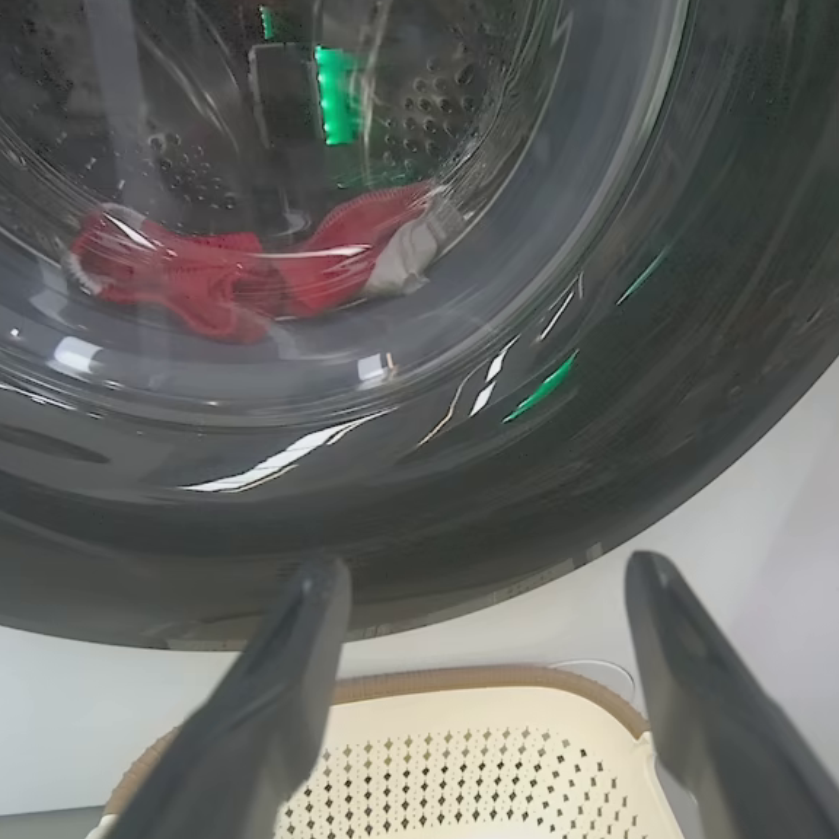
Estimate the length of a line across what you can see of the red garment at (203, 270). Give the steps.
Actual span ≈ 13.2 cm
Endpoints: (78, 279), (375, 260)
Span in the image = √((375 − 78)² + (279 − 260)²) = 298 px
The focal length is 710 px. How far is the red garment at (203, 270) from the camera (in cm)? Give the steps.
Distance from the camera = focal length × actual span ÷ span in the image = 710 × 13.2 ÷ 298 = 31.4 cm
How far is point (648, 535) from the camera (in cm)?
38.0
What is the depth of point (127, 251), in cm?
31.1
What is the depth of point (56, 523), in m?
0.27
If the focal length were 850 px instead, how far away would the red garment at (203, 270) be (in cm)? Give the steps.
Distance from the camera = focal length × actual span ÷ span in the image = 850 × 13.2 ÷ 298 = 37.7 cm
